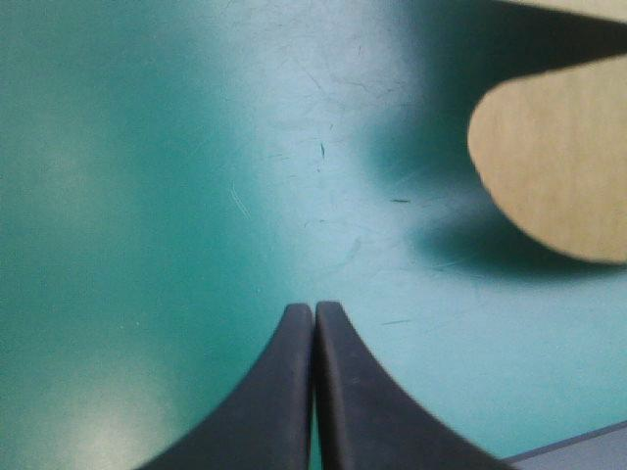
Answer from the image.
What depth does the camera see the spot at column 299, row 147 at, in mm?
I'd say 272mm.
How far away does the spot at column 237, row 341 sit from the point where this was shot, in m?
The depth is 0.238m.
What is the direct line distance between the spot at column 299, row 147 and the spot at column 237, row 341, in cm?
Estimated: 11.0cm.
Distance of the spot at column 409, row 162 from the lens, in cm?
Depth: 26.8cm.
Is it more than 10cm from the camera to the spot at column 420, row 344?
Yes.
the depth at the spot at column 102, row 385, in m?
I'd say 0.232m.
